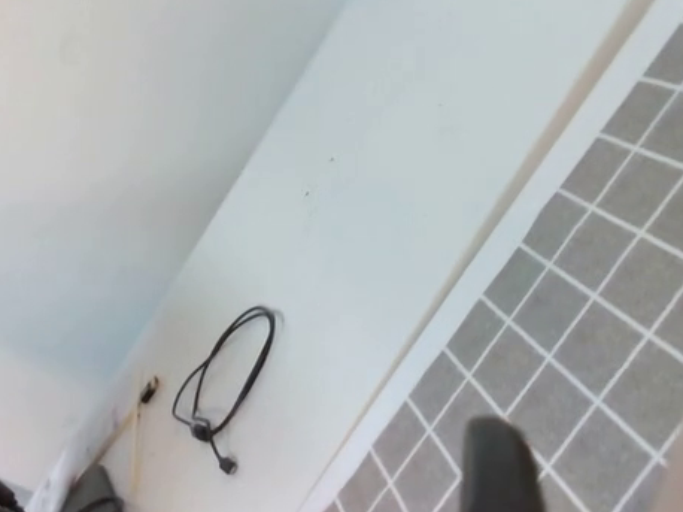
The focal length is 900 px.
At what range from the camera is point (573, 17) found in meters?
0.64

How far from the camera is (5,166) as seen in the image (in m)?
0.99

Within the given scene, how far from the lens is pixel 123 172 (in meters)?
1.04

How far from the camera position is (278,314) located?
0.81 metres

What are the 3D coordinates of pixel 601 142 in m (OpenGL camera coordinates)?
(0.153, 0.067, -0.533)

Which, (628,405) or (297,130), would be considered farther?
(297,130)

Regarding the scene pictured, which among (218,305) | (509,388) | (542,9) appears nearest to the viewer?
(509,388)

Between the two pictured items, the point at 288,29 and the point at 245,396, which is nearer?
the point at 245,396

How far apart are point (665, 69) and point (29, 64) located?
687 millimetres

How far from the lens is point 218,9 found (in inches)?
39.80

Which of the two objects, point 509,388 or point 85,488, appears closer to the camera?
point 509,388

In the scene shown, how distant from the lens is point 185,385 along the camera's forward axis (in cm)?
90.0

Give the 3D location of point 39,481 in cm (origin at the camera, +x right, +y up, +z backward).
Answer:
(-37.5, -28.0, -113.7)

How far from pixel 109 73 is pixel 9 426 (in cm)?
44.6

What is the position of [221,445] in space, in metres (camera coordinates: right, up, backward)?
(-0.101, -0.159, -0.762)

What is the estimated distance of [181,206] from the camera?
108.3cm

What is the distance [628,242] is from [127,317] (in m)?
0.77

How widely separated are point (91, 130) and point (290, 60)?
242 mm

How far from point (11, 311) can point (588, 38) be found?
0.74 meters

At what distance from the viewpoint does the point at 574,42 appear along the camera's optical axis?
61.8 centimetres

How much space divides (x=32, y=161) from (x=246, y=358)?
37.4cm

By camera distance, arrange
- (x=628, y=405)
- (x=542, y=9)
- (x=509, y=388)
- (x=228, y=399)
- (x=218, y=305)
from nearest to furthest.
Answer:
1. (x=628, y=405)
2. (x=509, y=388)
3. (x=542, y=9)
4. (x=228, y=399)
5. (x=218, y=305)

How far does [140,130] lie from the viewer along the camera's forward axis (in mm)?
1030
